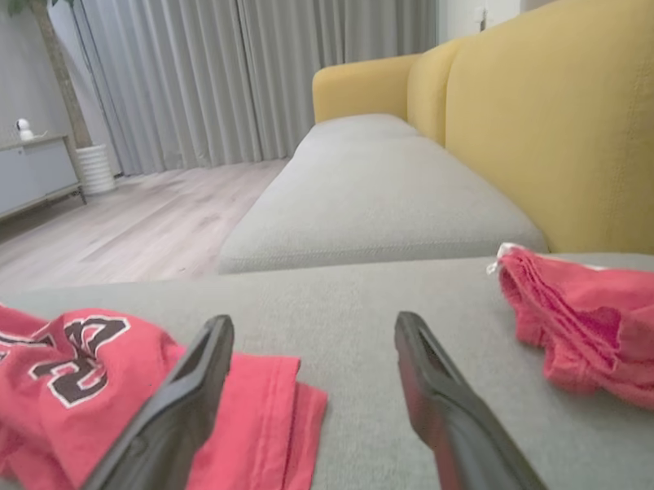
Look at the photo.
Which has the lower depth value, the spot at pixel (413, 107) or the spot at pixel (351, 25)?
spot at pixel (413, 107)

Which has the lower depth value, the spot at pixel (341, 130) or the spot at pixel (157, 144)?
spot at pixel (341, 130)

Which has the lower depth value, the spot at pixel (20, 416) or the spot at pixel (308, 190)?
spot at pixel (20, 416)

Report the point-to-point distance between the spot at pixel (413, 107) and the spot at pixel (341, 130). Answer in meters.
0.54

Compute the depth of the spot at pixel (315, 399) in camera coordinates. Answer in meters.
0.24

